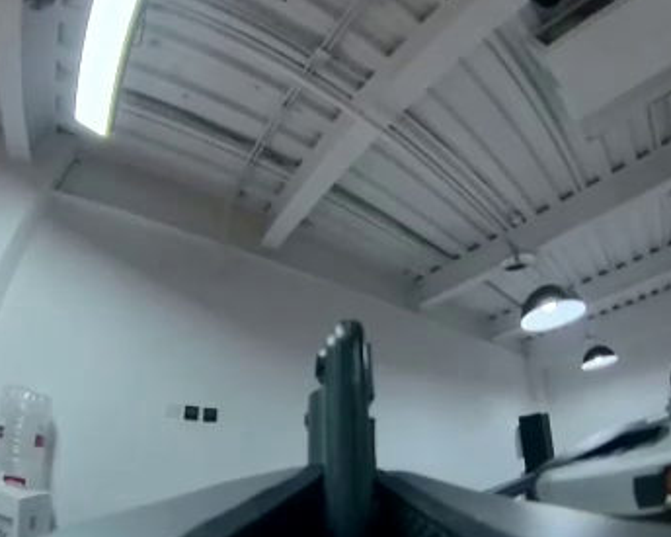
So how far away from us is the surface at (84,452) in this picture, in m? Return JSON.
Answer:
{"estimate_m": 1.026}
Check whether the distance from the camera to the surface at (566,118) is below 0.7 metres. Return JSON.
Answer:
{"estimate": false}
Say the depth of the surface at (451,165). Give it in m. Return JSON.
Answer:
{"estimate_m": 1.960}
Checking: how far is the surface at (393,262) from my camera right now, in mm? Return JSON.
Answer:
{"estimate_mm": 2948}
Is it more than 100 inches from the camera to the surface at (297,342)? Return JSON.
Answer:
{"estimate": false}
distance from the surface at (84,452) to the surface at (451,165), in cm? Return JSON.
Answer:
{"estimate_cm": 279.3}
